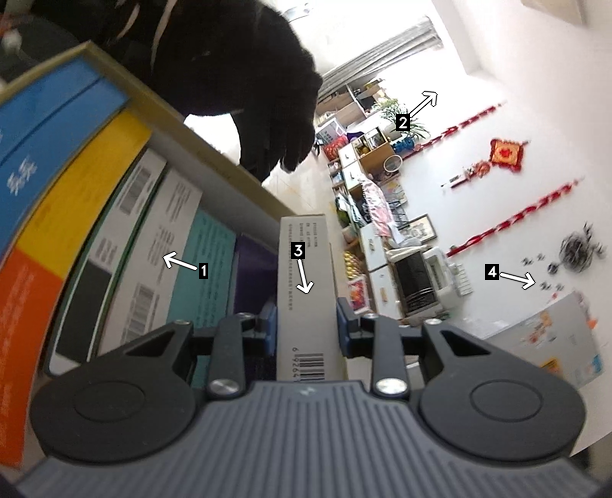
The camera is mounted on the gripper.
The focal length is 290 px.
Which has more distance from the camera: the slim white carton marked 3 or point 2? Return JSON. {"result": "point 2"}
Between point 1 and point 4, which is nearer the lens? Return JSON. {"result": "point 1"}
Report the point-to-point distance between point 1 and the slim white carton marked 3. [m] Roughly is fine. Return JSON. {"result_m": 0.08}
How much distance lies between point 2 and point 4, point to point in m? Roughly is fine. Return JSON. {"result_m": 2.70}
